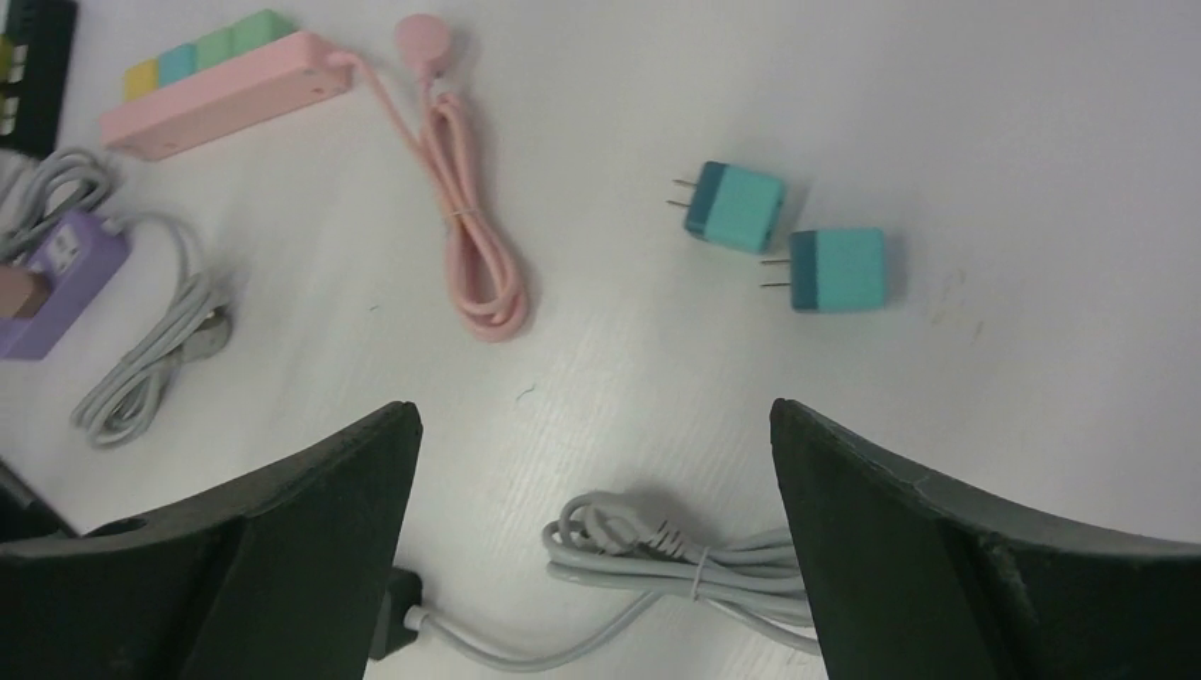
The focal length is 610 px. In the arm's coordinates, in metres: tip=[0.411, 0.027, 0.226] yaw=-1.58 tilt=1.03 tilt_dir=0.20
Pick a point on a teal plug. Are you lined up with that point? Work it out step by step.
Teal plug: at (735, 204)
Where the gripper would land if it went straight down: (719, 408)
Gap right in the image: about 0.015 m
Gap up in the image: about 0.109 m
Image right, in the arm's axes = (cos(yaw), sin(yaw)) = (cos(-1.58), sin(-1.58)) = (-0.009, -1.000)
Image up, in the arm's axes = (-sin(yaw), cos(yaw)) = (1.000, -0.009)
Move = gap right * image right + gap up * image up = 0.015 * (-0.009, -1.000) + 0.109 * (1.000, -0.009) = (0.109, -0.016) m
Target = tip + move = (0.411, 0.027) + (0.109, -0.016) = (0.520, 0.011) m
Distance to move = sqrt(0.109^2 + (-0.016)^2) = 0.110 m
Lined up (within 0.02 m)? 0.110 >= 0.02, so no
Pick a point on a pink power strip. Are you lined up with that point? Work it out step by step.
Pink power strip: at (281, 77)
Where the gripper would land if it went straight down: (719, 408)
Gap right in the image: about -0.297 m
Gap up in the image: about 0.235 m
Image right, in the arm's axes = (cos(yaw), sin(yaw)) = (cos(-1.58), sin(-1.58)) = (-0.009, -1.000)
Image up, in the arm's axes = (-sin(yaw), cos(yaw)) = (1.000, -0.009)
Move = gap right * image right + gap up * image up = -0.297 * (-0.009, -1.000) + 0.235 * (1.000, -0.009) = (0.238, 0.295) m
Target = tip + move = (0.411, 0.027) + (0.238, 0.295) = (0.649, 0.322) m
Distance to move = sqrt(0.238^2 + 0.295^2) = 0.379 m
Lined up (within 0.02 m)? 0.379 >= 0.02, so no
